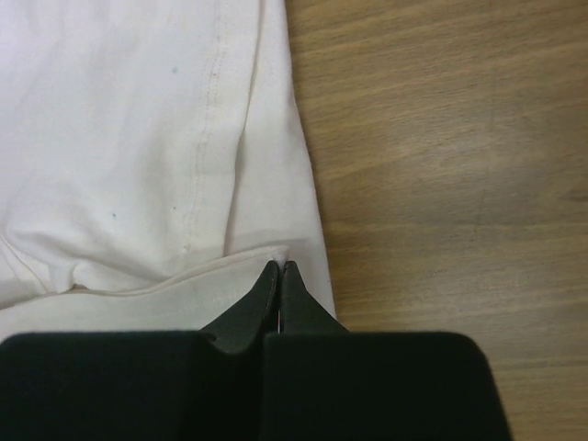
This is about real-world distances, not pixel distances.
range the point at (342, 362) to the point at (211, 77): 16 cm.
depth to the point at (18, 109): 18 cm.
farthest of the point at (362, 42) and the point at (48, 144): The point at (48, 144).
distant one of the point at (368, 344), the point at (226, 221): The point at (226, 221).
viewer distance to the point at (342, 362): 3 cm.
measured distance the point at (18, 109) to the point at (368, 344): 22 cm.
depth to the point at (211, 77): 16 cm.
